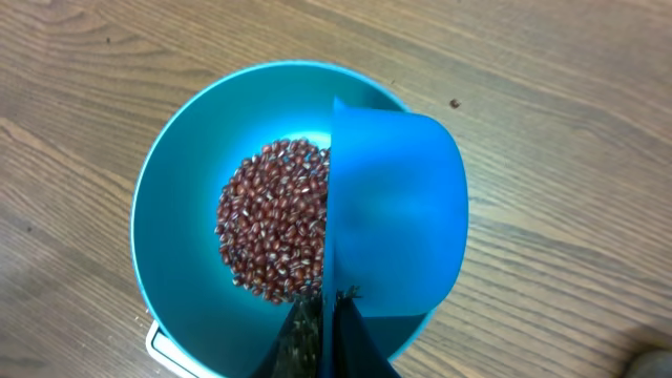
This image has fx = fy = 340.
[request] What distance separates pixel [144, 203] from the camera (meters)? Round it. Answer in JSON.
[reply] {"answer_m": 0.18}
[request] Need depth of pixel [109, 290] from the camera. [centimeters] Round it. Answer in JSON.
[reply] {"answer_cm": 28}
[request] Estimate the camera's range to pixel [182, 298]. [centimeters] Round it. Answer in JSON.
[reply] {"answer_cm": 19}
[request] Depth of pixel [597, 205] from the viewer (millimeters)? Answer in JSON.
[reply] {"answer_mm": 251}
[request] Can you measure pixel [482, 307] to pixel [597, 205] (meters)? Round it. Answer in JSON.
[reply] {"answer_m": 0.11}
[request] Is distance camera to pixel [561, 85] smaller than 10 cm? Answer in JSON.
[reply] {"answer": false}
